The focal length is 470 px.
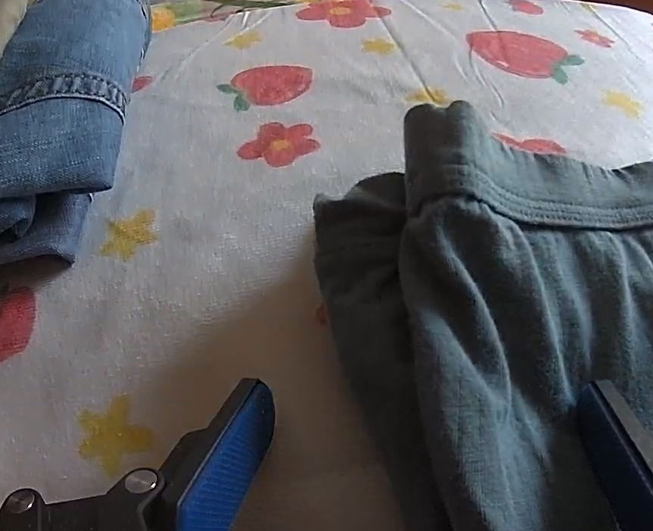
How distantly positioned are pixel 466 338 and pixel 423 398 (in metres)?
0.017

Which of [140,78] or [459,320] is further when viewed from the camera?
[140,78]

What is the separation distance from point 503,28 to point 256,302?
0.844 ft

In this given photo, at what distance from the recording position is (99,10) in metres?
0.149

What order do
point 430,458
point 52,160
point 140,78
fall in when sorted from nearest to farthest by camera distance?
point 430,458 → point 52,160 → point 140,78

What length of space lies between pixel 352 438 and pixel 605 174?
11.1 centimetres

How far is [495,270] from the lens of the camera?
103 mm

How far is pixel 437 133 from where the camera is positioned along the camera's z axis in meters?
0.118

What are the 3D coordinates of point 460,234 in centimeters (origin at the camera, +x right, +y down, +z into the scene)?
(3.1, -0.7, 10.6)

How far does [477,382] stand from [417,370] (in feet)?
0.042

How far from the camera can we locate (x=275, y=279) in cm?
14.2

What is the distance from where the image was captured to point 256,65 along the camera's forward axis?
237 mm

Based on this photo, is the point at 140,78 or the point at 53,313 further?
the point at 140,78

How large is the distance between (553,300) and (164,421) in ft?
0.347

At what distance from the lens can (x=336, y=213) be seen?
126 mm

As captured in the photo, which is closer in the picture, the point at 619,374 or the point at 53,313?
the point at 619,374

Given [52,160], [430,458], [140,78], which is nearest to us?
[430,458]

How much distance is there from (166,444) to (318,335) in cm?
5.1

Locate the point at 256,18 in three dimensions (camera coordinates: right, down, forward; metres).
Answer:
(-0.055, -0.166, 0.288)

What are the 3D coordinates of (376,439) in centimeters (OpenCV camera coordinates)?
(1.1, 4.1, 10.7)

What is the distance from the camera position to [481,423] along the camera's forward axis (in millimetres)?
86

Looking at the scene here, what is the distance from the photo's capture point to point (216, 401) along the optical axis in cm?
11.9

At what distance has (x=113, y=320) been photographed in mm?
137
